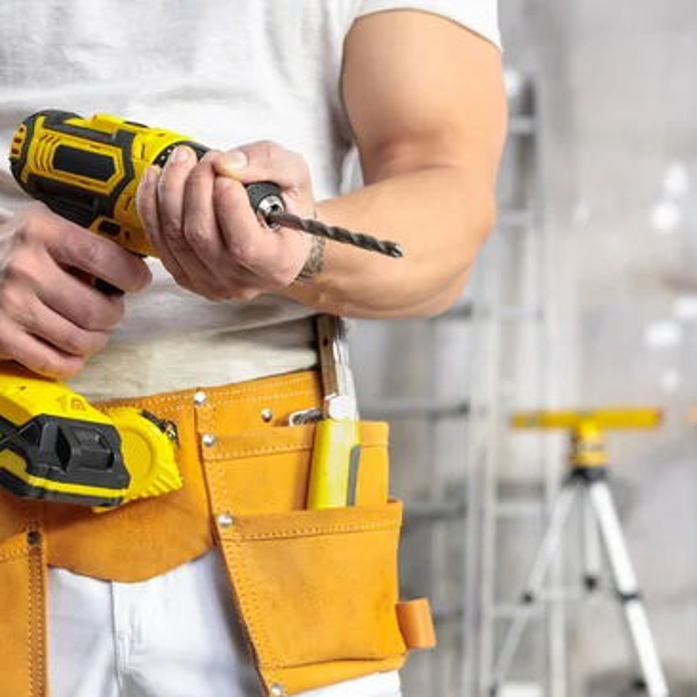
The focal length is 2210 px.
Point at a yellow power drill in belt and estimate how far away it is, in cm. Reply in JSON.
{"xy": [42, 408], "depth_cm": 146.4}
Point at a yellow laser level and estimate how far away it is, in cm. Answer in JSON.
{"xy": [589, 429], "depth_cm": 459.3}
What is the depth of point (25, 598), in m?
1.550
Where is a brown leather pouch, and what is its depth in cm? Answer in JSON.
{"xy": [311, 560], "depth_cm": 155.4}
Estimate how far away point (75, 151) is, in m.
1.439
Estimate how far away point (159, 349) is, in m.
1.587
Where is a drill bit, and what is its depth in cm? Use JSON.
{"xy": [334, 233], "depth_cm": 133.7}
